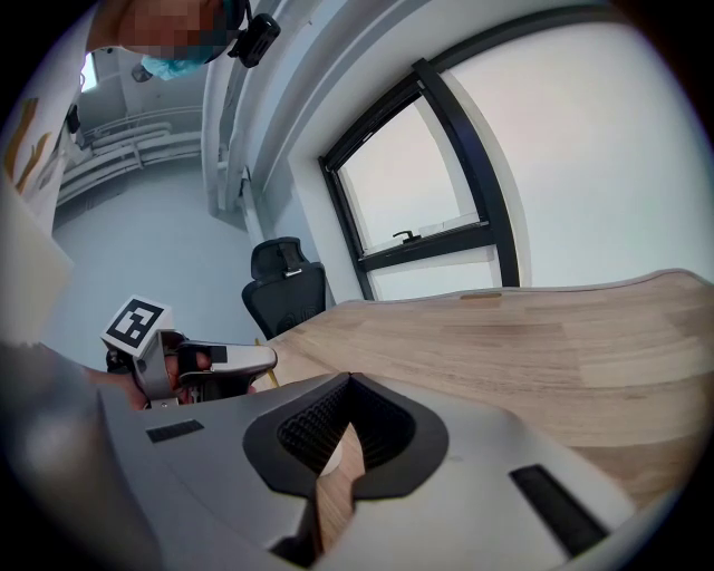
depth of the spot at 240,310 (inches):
58.1
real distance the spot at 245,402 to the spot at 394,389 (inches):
3.0
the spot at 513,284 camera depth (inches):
20.7
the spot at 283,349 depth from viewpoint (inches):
20.5
